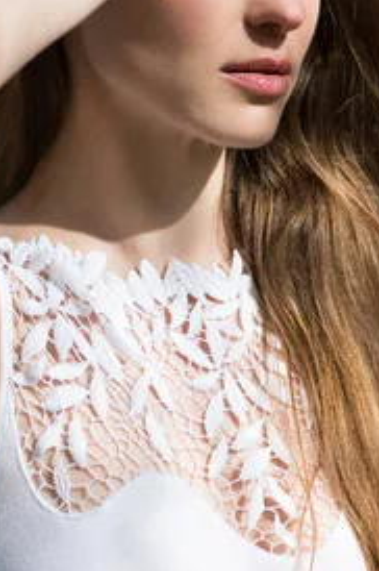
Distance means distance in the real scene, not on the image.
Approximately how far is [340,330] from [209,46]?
17.1 inches

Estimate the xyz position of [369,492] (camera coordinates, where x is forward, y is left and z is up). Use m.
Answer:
(2.25, -0.20, -0.23)

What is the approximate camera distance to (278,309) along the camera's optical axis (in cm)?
235

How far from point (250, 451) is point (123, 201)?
1.00ft

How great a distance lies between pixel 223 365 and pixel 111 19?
40 centimetres

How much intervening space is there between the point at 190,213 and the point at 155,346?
0.18 meters

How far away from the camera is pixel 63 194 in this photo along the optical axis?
7.33 ft

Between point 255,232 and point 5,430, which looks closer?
point 5,430

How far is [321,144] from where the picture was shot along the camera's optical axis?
2.52m

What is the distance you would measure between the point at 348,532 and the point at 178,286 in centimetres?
33

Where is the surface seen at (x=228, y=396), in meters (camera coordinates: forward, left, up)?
(2.20, -0.04, -0.12)

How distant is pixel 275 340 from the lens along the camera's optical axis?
7.63 ft

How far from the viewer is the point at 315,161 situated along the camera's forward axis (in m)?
2.50

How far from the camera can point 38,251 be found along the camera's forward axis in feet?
7.06

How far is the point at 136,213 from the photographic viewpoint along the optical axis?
223 cm

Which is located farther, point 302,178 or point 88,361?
point 302,178

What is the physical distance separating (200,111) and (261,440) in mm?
363

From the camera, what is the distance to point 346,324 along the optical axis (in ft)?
7.83

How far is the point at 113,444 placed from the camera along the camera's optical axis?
6.84ft

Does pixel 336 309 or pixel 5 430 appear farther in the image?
pixel 336 309

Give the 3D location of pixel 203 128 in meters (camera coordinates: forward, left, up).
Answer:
(2.13, -0.01, 0.16)
